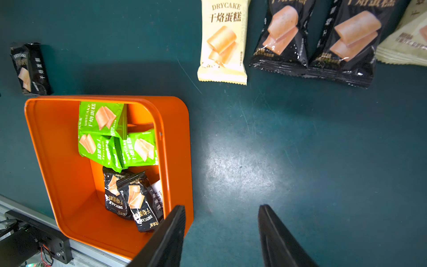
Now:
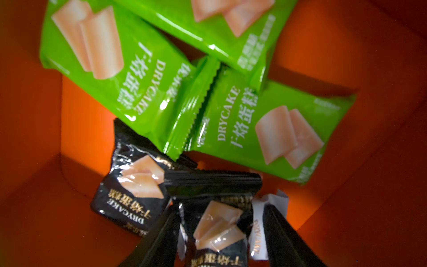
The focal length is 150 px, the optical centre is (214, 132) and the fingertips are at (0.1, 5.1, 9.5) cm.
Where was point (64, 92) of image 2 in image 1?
[90, 162]
